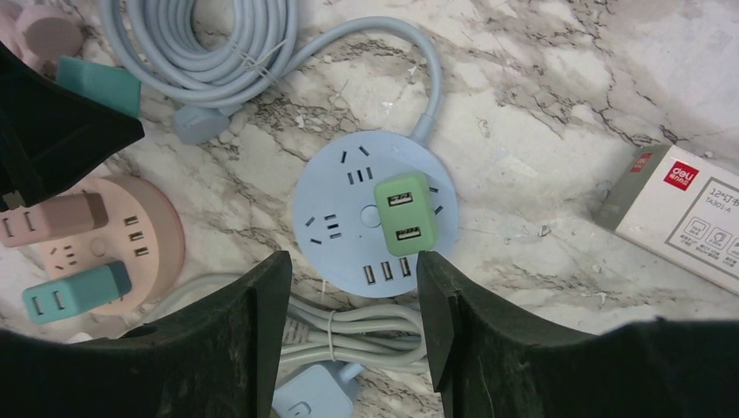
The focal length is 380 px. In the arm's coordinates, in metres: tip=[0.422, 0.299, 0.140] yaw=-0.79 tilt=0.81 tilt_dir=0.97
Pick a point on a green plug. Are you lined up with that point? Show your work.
Green plug: pixel (401, 192)
Spot straight below the gripper: (376, 238)
Gap right in the image: about 0.013 m
Gap up in the image: about 0.025 m
Image right, in the arm's axes = (cos(yaw), sin(yaw)) = (cos(-0.79), sin(-0.79)) = (0.704, -0.710)
Image up, in the arm's axes = (-sin(yaw), cos(yaw)) = (0.710, 0.704)
Move = gap right * image right + gap up * image up = 0.013 * (0.704, -0.710) + 0.025 * (0.710, 0.704) = (0.027, 0.008) m
Goal = tip + move = (0.422, 0.299) + (0.027, 0.008) = (0.449, 0.307) m
Distance to move = sqrt(0.027^2 + 0.008^2) = 0.028 m
Lined up (within 0.02 m)? 0.028 >= 0.02, so no
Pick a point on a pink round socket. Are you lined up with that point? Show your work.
Pink round socket: pixel (47, 28)
Spot straight below the gripper: (376, 238)
Gap right in the image: about -0.247 m
Gap up in the image: about 0.142 m
Image right, in the arm's axes = (cos(yaw), sin(yaw)) = (cos(-0.79), sin(-0.79)) = (0.704, -0.710)
Image up, in the arm's axes = (-sin(yaw), cos(yaw)) = (0.710, 0.704)
Move = gap right * image right + gap up * image up = -0.247 * (0.704, -0.710) + 0.142 * (0.710, 0.704) = (-0.073, 0.275) m
Goal = tip + move = (0.422, 0.299) + (-0.073, 0.275) = (0.349, 0.574) m
Distance to move = sqrt((-0.073)^2 + 0.275^2) = 0.285 m
Lined up (within 0.02 m)? 0.285 >= 0.02, so no
